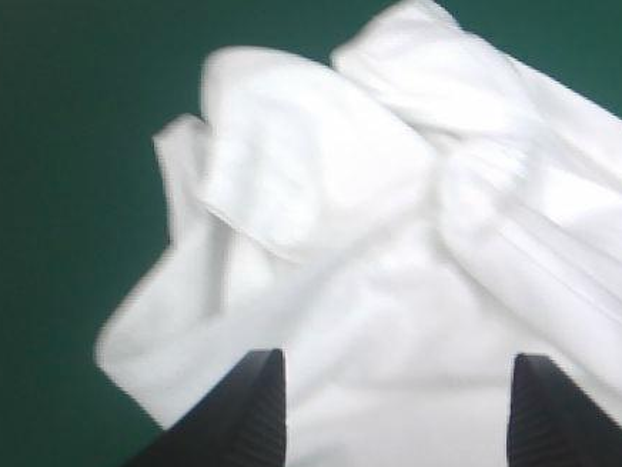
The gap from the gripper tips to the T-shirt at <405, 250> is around sixteen centimetres.
